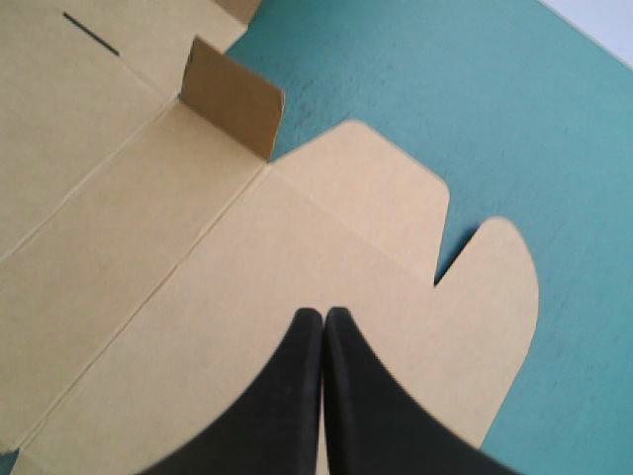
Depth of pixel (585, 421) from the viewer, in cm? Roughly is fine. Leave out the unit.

43

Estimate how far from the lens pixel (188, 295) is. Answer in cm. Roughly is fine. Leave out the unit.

38

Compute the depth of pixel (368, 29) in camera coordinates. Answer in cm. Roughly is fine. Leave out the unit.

50

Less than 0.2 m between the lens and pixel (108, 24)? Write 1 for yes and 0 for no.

0

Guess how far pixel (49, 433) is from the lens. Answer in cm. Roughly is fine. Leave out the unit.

33

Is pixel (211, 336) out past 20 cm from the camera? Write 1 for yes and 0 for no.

1

